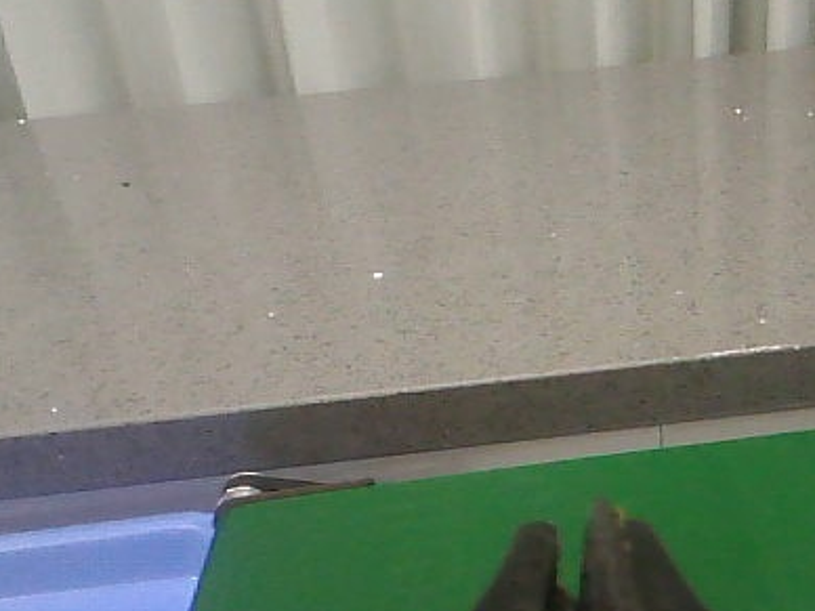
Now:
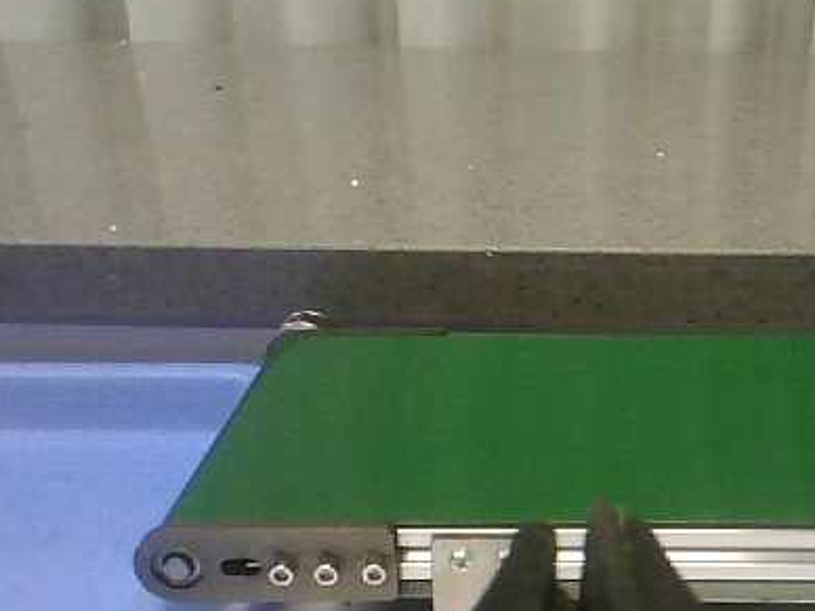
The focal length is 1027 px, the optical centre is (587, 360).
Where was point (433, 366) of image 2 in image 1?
[364, 526]
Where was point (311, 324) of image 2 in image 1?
[251, 487]
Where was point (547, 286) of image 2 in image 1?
[459, 415]
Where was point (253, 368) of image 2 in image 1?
[201, 523]
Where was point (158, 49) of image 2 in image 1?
[57, 128]
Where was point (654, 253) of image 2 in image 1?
[550, 376]
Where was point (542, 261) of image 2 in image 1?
[452, 395]
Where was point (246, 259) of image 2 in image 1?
[182, 427]
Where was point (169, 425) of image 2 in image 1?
[133, 577]
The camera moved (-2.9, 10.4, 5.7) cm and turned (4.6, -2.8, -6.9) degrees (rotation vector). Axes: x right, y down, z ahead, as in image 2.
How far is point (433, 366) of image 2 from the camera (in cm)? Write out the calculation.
Match in image 1: (364, 526)
Lens distortion: small
Corrected for the turn = (364, 526) rotated by (-4.6, 2.8, 6.9) degrees = (390, 584)
Disparity in y = 584 − 366 = 218 px
Pixels from centre = 584 − 360 = 224 px
Depth = (focal length × move down − pixels from centre × move ahead) / disparity = (1027 × 10.4 − 224 × 5.7) / 218 = (10680.8 − 1276.8) / 218 = 9404 / 218 = 43.1 cm
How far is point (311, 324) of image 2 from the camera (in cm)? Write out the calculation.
Match in image 1: (251, 487)
Lens distortion: small
Corrected for the turn = (251, 487) rotated by (-4.6, 2.8, 6.9) degrees = (284, 531)
Disparity in y = 531 − 324 = 207 px
Pixels from centre = 531 − 360 = 171 px
Depth = (focal length × move down − pixels from centre × move ahead) / disparity = (1027 × 10.4 − 171 × 5.7) / 207 = (10680.8 − 974.7) / 207 = 9706.1 / 207 = 46.9 cm
